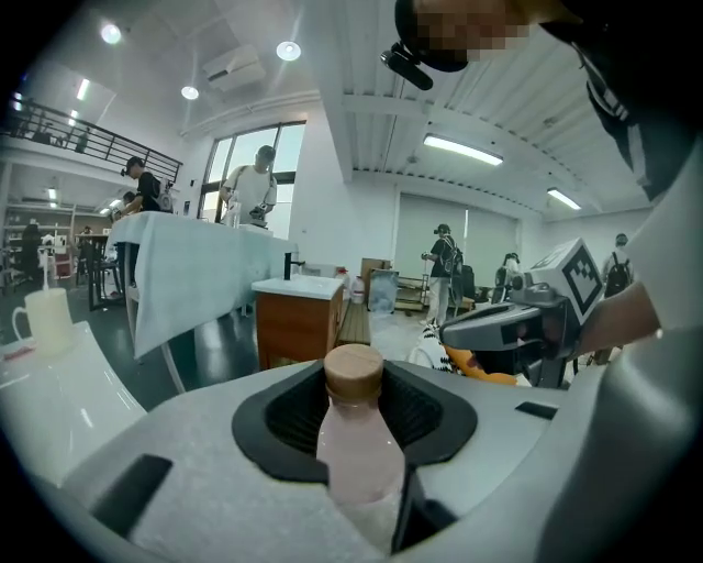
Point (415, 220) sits 351.0cm from the camera.
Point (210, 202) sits 380.7cm from the camera.
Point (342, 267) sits 349.8cm from the camera.
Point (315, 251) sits 352.9cm from the camera.
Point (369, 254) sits 351.4cm from the camera.
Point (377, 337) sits 204.6cm from the camera.
